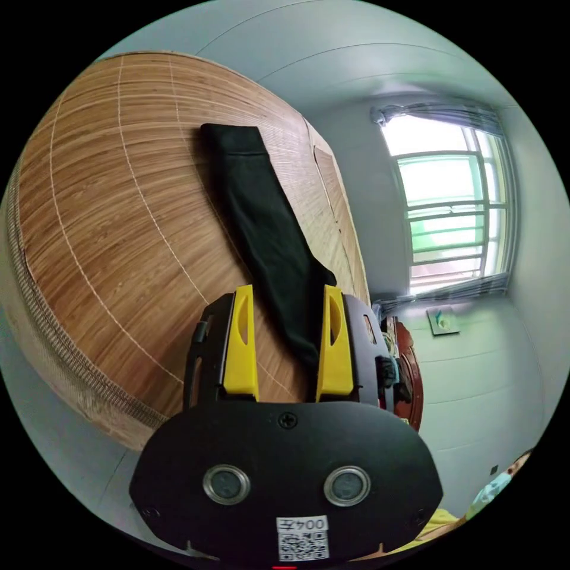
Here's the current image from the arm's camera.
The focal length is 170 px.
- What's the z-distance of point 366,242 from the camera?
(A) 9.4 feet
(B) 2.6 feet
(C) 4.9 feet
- (A) 9.4 feet
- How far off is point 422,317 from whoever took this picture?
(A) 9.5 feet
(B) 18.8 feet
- (A) 9.5 feet
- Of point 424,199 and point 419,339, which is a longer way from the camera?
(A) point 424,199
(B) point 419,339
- (B) point 419,339
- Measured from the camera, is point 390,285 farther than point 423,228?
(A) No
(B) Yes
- (B) Yes
